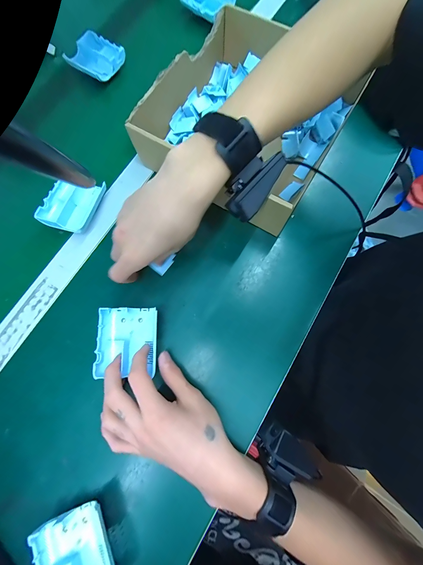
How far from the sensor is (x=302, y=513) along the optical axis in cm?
25.0

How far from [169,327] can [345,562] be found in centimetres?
29.4

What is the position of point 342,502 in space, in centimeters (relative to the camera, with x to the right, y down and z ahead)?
(15.3, 25.7, 28.4)

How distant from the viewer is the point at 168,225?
8.69 inches

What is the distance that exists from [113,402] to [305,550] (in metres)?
0.24

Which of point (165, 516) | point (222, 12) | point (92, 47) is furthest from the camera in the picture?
point (92, 47)

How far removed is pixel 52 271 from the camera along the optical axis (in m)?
0.33

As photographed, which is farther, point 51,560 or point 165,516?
point 165,516

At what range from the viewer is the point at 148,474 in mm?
272

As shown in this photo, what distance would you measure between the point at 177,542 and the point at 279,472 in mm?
152

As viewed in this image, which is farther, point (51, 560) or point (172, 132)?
point (172, 132)

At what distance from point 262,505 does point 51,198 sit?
1.422ft

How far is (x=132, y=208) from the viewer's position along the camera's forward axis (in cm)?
22.9

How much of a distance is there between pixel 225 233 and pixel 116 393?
229 mm

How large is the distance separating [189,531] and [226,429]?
138mm

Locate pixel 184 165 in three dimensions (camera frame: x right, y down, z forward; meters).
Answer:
(-0.023, -0.099, 0.206)

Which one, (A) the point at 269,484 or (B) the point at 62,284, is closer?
(A) the point at 269,484

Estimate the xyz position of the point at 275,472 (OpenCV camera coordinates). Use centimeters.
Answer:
(6.6, 19.8, 25.2)

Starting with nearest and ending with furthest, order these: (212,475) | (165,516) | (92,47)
(212,475)
(165,516)
(92,47)

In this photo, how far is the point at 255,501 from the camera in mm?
228

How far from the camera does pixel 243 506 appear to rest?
23.0cm

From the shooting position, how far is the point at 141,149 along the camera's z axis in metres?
0.32

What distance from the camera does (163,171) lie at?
0.21m
